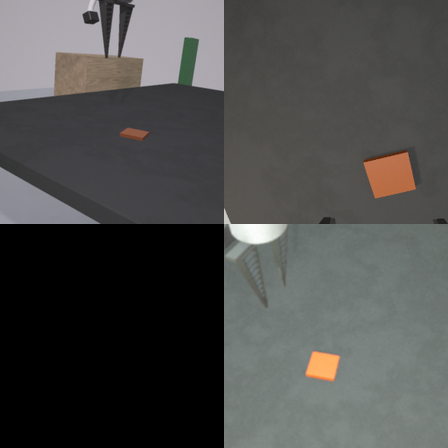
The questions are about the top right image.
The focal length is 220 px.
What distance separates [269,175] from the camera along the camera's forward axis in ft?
0.968

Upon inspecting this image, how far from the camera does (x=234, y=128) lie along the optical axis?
0.940 ft

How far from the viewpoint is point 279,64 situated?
0.255 meters

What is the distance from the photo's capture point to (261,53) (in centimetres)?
25.6

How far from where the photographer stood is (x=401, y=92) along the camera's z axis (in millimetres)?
238

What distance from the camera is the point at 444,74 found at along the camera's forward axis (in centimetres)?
22.4
